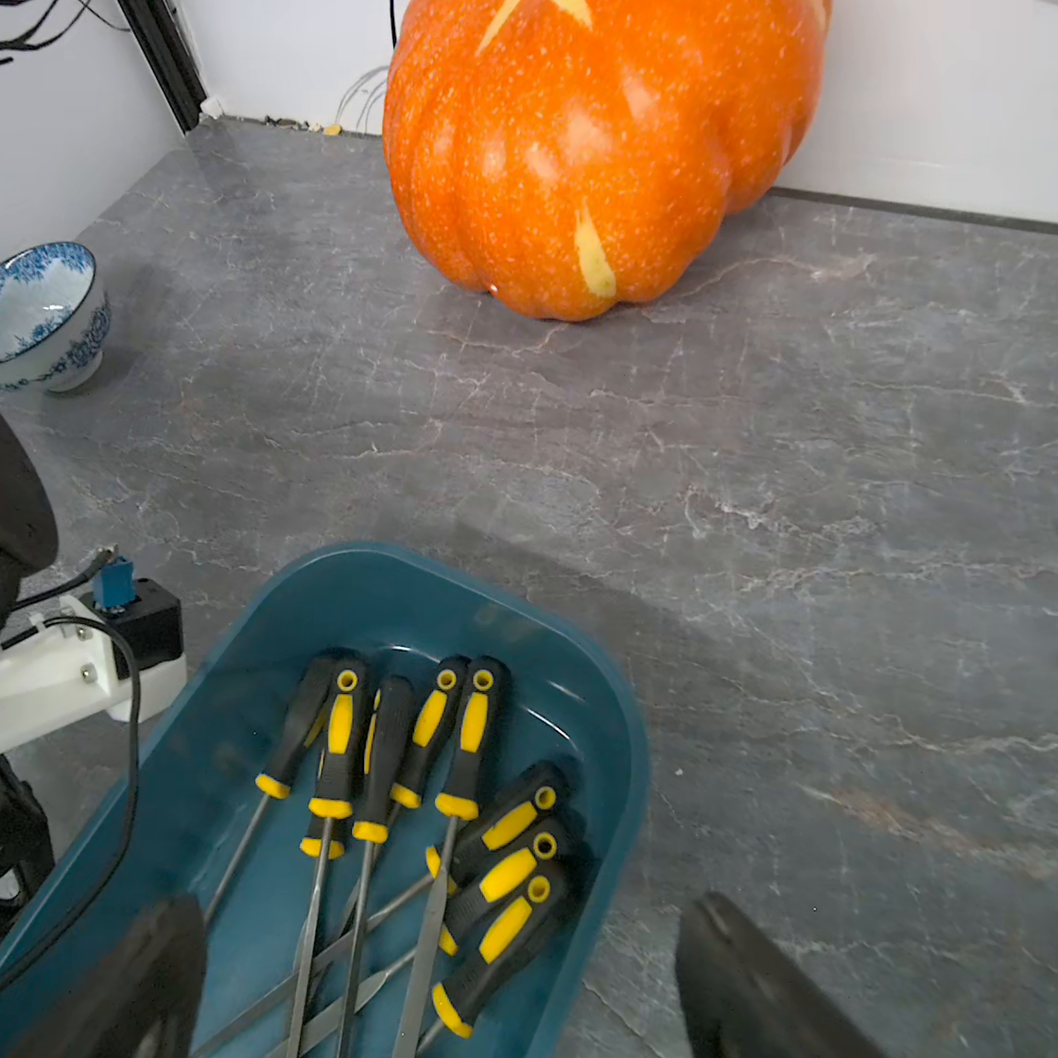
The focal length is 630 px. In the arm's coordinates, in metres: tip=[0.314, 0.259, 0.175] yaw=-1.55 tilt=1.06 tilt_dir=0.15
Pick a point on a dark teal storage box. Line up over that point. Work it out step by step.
Dark teal storage box: at (366, 597)
Going straight down, the gripper lands at: (545, 976)
Offset right in the image ≈ -0.065 m
Offset up in the image ≈ 0.135 m
Image right, in the arm's axes = (cos(yaw), sin(yaw)) = (cos(-1.55), sin(-1.55)) = (0.021, -1.000)
Image up, in the arm's axes = (-sin(yaw), cos(yaw)) = (1.000, 0.021)
Move = offset right * image right + offset up * image up = -0.065 * (0.021, -1.000) + 0.135 * (1.000, 0.021) = (0.134, 0.068) m
New position = tip + move = (0.314, 0.259) + (0.134, 0.068) = (0.448, 0.327) m
Distance to move = sqrt(0.134^2 + 0.068^2) = 0.150 m
Lined up to begin with (within 0.02 m)? 0.150 >= 0.02, so no
